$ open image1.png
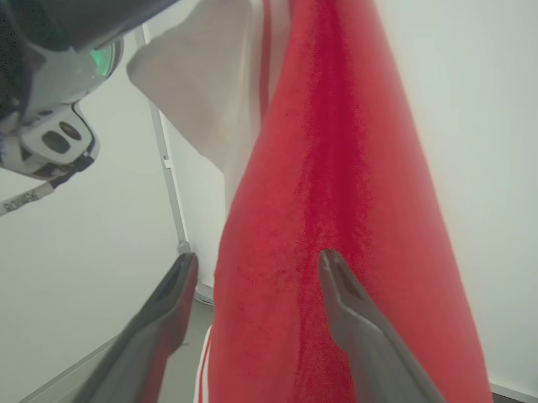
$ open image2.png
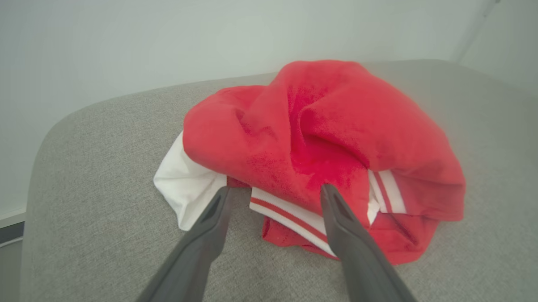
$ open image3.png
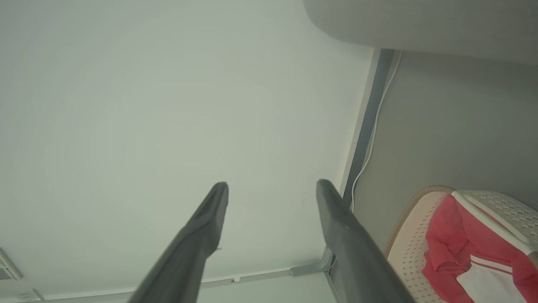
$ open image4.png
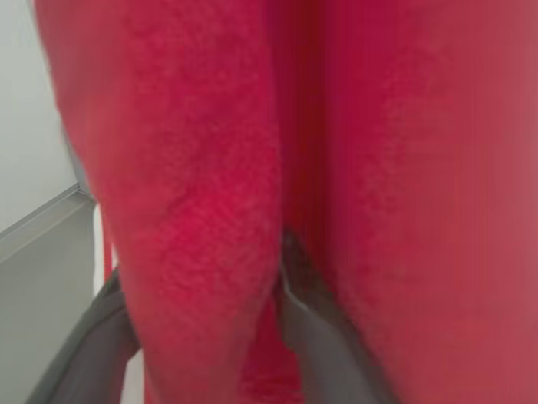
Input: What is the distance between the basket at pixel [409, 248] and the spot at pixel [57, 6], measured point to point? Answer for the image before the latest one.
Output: 931 mm
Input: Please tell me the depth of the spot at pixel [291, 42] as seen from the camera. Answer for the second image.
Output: 575 mm
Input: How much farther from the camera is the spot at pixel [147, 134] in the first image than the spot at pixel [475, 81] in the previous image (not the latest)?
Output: 397 mm
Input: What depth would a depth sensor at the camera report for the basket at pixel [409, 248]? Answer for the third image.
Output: 473 mm
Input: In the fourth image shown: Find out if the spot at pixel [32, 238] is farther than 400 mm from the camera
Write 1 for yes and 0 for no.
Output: 1
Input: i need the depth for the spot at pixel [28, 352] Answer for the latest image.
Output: 606 mm
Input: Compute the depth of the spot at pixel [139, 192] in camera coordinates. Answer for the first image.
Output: 823 mm
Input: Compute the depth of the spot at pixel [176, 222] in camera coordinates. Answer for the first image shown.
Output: 937 mm
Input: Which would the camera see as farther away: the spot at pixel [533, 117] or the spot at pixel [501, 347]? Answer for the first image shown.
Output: the spot at pixel [501, 347]
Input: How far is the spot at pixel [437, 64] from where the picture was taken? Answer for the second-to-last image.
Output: 524 mm
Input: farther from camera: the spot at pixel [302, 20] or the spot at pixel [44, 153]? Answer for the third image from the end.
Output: the spot at pixel [302, 20]
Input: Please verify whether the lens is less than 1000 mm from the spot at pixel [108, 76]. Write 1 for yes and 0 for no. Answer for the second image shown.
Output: 1
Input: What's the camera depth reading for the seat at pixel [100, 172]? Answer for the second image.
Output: 164 mm
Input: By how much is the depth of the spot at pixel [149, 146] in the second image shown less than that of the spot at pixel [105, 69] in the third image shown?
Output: 357 mm
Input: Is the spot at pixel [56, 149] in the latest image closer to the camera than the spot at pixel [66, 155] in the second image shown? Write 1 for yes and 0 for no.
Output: 0
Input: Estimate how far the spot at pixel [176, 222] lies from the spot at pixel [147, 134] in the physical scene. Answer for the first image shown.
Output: 273 mm
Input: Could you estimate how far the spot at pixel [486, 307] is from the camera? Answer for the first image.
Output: 549 mm
